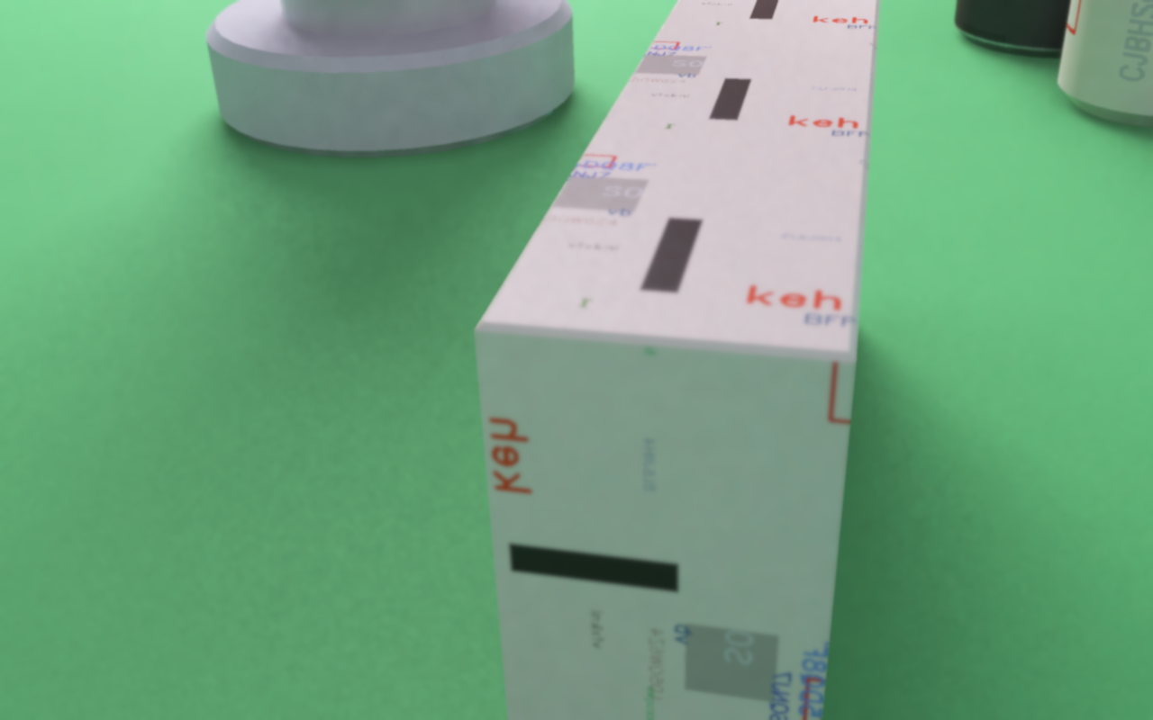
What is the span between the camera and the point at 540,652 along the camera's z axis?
152 millimetres

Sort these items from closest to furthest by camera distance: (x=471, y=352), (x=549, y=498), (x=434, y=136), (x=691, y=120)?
1. (x=549, y=498)
2. (x=691, y=120)
3. (x=471, y=352)
4. (x=434, y=136)

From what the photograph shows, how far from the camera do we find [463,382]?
0.287m

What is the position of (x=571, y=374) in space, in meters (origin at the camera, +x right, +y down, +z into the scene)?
(-0.001, 0.002, 0.130)

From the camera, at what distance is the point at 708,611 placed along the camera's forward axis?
0.467 ft

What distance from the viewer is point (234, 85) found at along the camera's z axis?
423 millimetres

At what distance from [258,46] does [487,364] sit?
0.319 meters

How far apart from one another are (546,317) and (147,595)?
13.1 cm

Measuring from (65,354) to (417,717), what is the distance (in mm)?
161

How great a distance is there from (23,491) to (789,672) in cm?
17.9

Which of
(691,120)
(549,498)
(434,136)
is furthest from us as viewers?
(434,136)

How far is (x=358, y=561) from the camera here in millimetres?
232

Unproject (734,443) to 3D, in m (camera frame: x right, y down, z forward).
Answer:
(0.017, 0.009, 0.130)

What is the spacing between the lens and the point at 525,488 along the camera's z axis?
139mm

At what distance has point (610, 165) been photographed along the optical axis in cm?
16.8

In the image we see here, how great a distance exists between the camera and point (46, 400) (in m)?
0.286

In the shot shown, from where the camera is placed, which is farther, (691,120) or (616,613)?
(691,120)

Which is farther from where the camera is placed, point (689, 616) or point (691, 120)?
point (691, 120)

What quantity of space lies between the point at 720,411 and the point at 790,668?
3.6 cm

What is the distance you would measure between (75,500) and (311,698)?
8.2cm

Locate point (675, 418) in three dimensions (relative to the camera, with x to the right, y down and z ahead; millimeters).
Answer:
(11, 6, 130)

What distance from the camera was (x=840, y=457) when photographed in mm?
128
